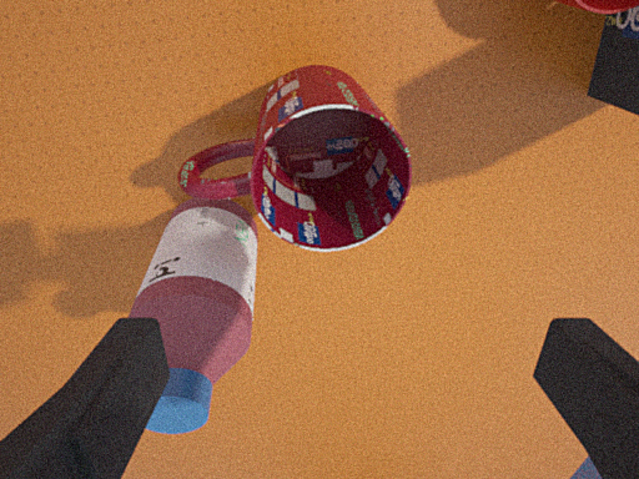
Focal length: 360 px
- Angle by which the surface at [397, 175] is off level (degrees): 90
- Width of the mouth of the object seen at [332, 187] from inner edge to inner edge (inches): 2.7
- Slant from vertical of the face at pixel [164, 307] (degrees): 34
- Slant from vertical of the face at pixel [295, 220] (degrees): 0
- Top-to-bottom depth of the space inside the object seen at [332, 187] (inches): 3.0
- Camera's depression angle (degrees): 53
